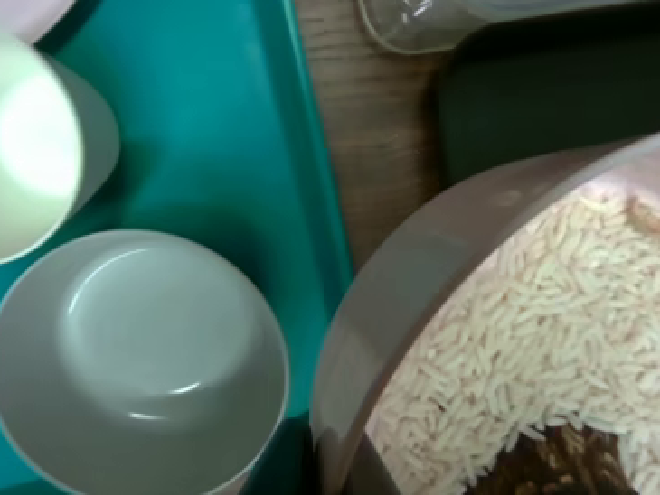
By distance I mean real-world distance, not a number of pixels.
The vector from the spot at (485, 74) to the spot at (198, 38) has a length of 12.9 cm.
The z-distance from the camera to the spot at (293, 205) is 27.2 cm.
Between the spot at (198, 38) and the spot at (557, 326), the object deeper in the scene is the spot at (198, 38).
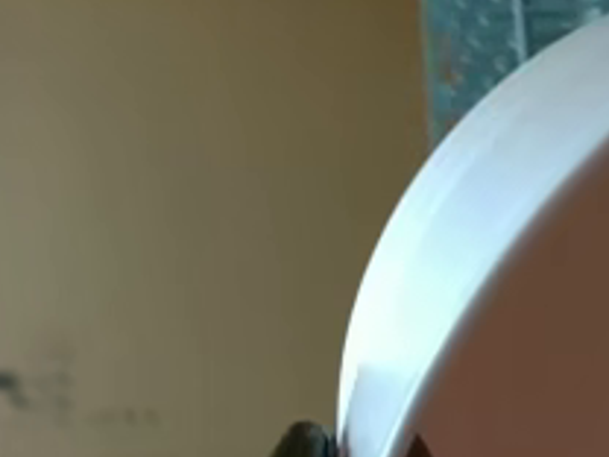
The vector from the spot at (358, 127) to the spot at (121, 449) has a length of 46.1 cm.
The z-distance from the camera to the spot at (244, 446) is 111.8 cm.
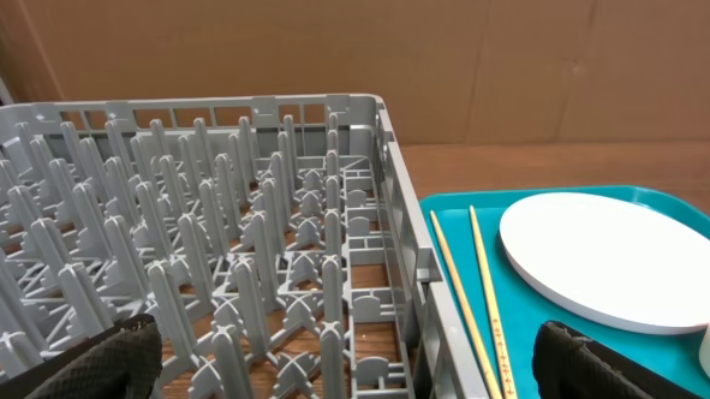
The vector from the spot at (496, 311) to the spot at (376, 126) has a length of 24.1 cm.
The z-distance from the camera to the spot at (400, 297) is 27.7 cm.
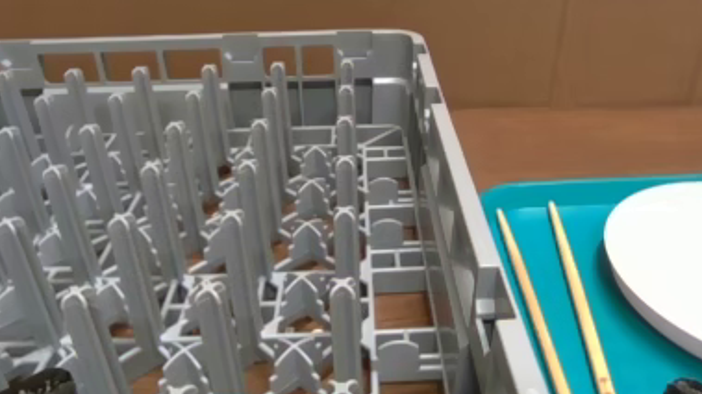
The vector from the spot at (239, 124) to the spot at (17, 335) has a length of 25.1 cm.
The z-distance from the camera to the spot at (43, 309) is 31.6 cm.
